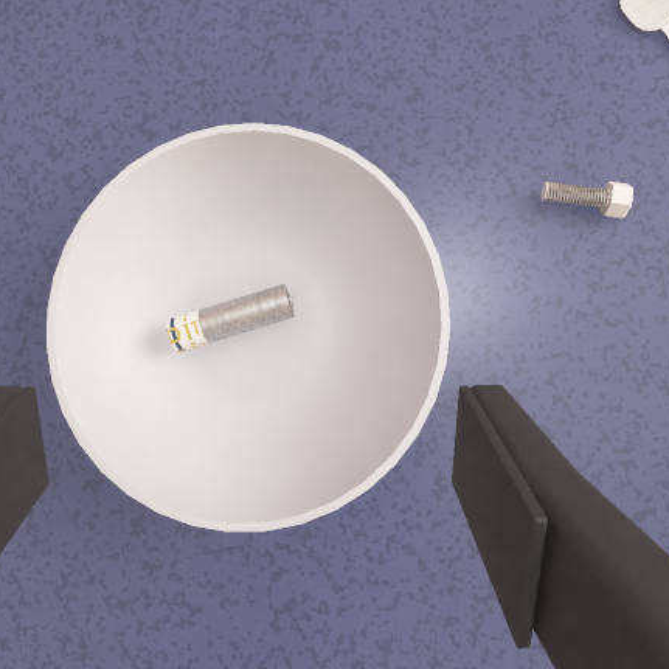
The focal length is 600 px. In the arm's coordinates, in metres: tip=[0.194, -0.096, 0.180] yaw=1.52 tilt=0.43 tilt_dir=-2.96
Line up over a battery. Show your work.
Battery: pixel (230, 318)
Going straight down, the gripper lands at: (319, 398)
Offset right in the picture ≈ -0.034 m
Offset up in the picture ≈ 0.032 m
Picture right, in the arm's axes = (cos(yaw), sin(yaw)) = (cos(1.52), sin(1.52)) = (0.051, 0.999)
Picture up, in the arm's axes = (-sin(yaw), cos(yaw)) = (-0.999, 0.051)
Move = offset right × picture right + offset up × picture up = -0.034 × (0.051, 0.999) + 0.032 × (-0.999, 0.051) = (-0.034, -0.032) m
Target = tip + move = (0.194, -0.096) + (-0.034, -0.032) = (0.160, -0.128) m
Length of the move = √((-0.034)² + (-0.032)²) = 0.047 m
Already lined up (within 0.02 m)? 0.047 ≥ 0.02, so no
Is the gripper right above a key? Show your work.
Key: pixel (660, 17)
Going straight down, the gripper lands at: (319, 398)
Offset right in the picture ≈ 0.145 m
Offset up in the picture ≈ 0.158 m
Picture right, in the arm's axes = (cos(yaw), sin(yaw)) = (cos(1.52), sin(1.52)) = (0.051, 0.999)
Picture up, in the arm's axes = (-sin(yaw), cos(yaw)) = (-0.999, 0.051)
Move = offset right × picture right + offset up × picture up = 0.145 × (0.051, 0.999) + 0.158 × (-0.999, 0.051) = (-0.150, 0.153) m
Target = tip + move = (0.194, -0.096) + (-0.150, 0.153) = (0.044, 0.057) m
Length of the move = √((-0.150)² + 0.153²) = 0.214 m
Lined up (within 0.02 m)? 0.214 ≥ 0.02, so no
